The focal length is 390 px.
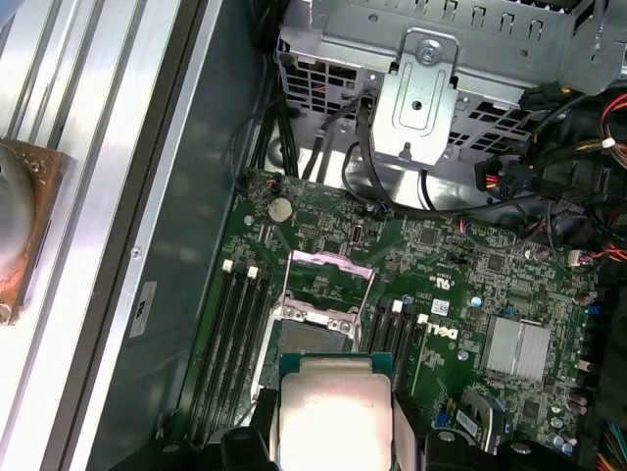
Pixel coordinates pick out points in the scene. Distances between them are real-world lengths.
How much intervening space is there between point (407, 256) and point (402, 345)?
0.071 metres

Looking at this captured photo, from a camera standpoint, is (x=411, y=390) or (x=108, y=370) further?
(x=411, y=390)

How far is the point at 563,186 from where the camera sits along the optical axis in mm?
249

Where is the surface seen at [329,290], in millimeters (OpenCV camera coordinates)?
(13, 41, 316)

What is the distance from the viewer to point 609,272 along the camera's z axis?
30.4 cm

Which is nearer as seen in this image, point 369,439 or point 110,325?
point 369,439

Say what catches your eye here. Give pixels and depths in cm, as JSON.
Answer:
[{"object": "cpu cover", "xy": [331, 260], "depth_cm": 26.9}]

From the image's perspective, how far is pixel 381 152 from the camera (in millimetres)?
243

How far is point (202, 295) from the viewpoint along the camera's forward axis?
309mm

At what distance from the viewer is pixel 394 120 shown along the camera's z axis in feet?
0.803

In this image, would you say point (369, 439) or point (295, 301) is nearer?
point (369, 439)

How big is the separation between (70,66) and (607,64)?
1.385 feet

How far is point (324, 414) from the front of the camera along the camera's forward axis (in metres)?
0.147

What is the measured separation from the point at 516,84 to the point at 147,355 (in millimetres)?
284

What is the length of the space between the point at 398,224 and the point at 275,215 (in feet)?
0.332

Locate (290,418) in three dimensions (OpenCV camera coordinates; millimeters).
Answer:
(-9, 68, 147)

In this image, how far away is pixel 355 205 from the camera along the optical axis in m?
0.323

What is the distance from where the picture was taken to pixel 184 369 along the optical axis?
0.311 meters
